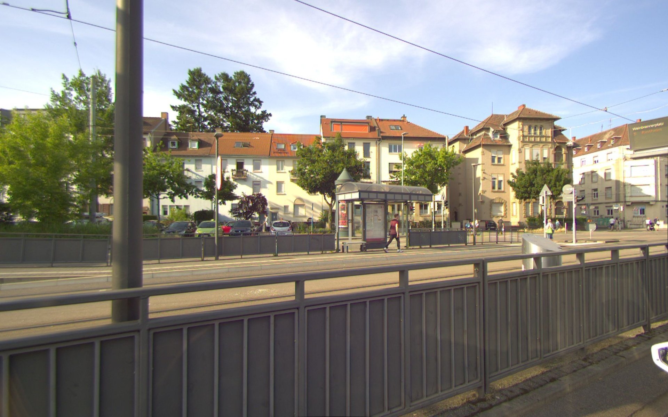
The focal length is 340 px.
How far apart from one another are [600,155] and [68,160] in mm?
81303

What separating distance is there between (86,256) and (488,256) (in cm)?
1411

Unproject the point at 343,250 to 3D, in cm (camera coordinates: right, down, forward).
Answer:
(30, 164, 1502)

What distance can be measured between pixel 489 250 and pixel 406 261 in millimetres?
6117

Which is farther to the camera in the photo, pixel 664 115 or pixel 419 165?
pixel 419 165

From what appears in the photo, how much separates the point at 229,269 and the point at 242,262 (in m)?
0.51

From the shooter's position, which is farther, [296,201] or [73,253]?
[296,201]

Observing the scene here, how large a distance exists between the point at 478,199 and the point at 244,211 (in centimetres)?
3421

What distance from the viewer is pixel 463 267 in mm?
10748

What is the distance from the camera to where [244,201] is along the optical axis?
42.3 m

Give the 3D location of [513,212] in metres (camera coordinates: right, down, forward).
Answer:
(26.05, 0.18, 50.42)

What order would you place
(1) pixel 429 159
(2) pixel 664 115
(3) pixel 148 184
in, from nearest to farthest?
(2) pixel 664 115, (3) pixel 148 184, (1) pixel 429 159

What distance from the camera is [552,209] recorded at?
52589 millimetres

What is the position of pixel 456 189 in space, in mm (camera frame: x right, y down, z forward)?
(19818, -3325, 56323)

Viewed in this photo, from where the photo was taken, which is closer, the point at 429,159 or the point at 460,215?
the point at 429,159

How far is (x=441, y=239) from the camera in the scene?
19005 mm

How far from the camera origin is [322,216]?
141 feet

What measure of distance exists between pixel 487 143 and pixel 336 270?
160 feet

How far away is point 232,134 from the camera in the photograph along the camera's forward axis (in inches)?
2012

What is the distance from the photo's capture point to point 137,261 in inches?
453

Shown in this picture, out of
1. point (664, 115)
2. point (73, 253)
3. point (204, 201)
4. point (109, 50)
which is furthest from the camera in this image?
point (204, 201)

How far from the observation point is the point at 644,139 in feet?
25.2

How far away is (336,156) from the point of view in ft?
120
